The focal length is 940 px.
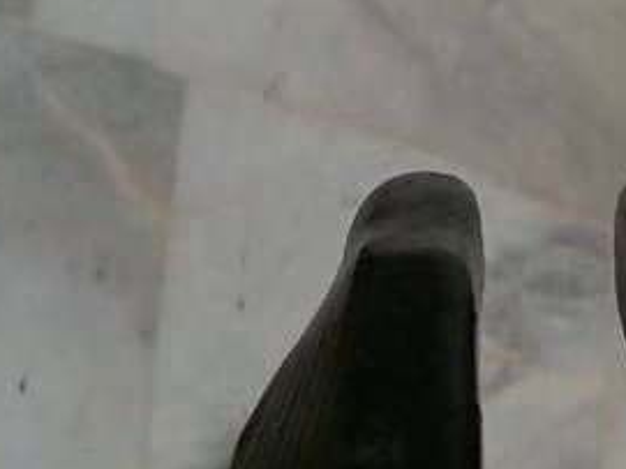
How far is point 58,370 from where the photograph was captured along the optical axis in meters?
0.696

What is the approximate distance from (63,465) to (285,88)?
30.8cm

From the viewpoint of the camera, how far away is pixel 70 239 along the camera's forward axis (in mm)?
704

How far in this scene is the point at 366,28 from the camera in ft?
2.317

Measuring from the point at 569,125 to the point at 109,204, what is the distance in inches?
13.66

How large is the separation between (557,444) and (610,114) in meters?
0.247

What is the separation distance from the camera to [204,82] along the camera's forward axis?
2.324 ft

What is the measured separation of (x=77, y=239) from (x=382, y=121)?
238 millimetres

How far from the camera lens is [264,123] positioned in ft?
2.307

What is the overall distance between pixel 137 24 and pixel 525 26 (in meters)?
0.298

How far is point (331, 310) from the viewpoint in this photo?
7.2cm

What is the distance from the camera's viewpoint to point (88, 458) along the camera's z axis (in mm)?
690

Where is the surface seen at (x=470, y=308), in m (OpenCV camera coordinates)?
(0.012, 0.006, 0.071)

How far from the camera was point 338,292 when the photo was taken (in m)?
0.074

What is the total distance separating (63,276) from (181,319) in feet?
0.300

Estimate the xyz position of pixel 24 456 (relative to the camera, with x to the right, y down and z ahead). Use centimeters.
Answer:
(-19.9, 15.2, 69.4)

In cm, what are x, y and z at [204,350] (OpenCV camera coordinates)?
(-7.6, 8.1, 69.0)

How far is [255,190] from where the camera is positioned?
698mm
